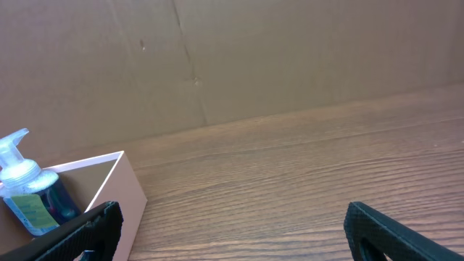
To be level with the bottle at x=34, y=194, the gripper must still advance 18.5 cm.
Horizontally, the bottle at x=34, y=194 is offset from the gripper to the left.
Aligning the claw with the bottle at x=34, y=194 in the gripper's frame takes 27.5 cm to the left and 14.7 cm down.
